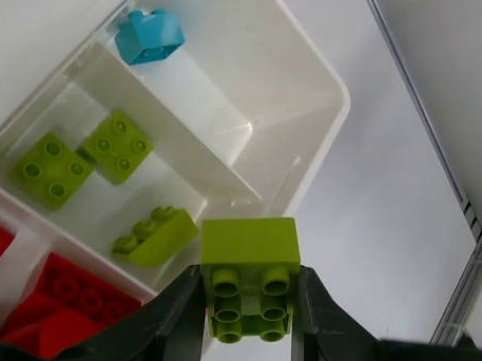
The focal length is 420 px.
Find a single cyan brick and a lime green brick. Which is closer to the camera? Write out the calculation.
Single cyan brick: at (150, 37), depth ≈ 25.0 cm
Lime green brick: at (250, 264), depth ≈ 13.0 cm
Depths: 13.0 < 25.0
Closer: lime green brick
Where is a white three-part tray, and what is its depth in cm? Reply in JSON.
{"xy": [335, 90], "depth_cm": 27.2}
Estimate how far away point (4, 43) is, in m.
0.233
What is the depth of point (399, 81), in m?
0.468
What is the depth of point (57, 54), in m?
0.166
